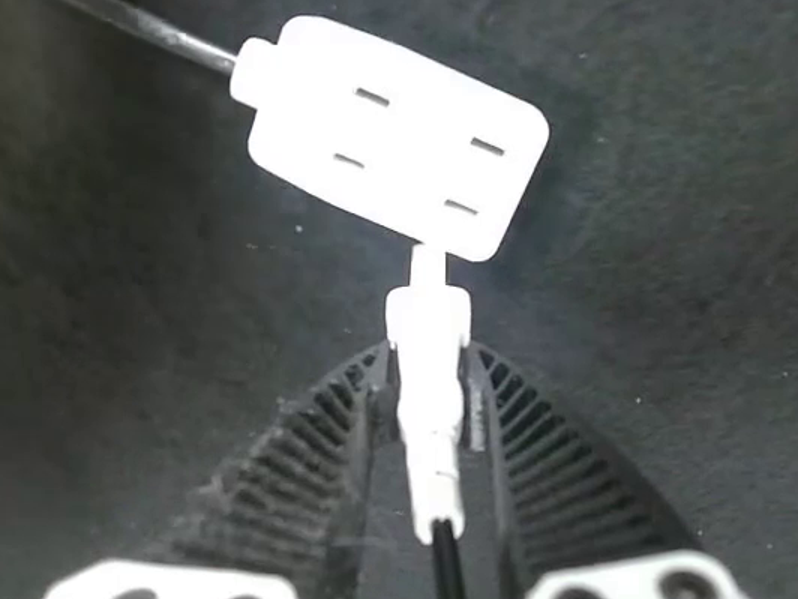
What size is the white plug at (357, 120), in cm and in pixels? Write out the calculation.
Actual span ≈ 5.6 cm
Edges: (236, 68), (522, 193)
Span in pixels = √((522 − 236)² + (193 − 68)²) = 312 px
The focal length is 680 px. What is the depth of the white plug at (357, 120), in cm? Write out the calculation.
Distance from the camera = focal length × actual span ÷ span in pixels = 680 × 5.6 ÷ 312 = 12.2 cm
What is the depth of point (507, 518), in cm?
8.8
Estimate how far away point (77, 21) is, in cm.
13.1
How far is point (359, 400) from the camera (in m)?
0.112
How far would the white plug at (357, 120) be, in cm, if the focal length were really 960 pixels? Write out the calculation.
Distance from the camera = focal length × actual span ÷ span in pixels = 960 × 5.6 ÷ 312 = 17.2 cm
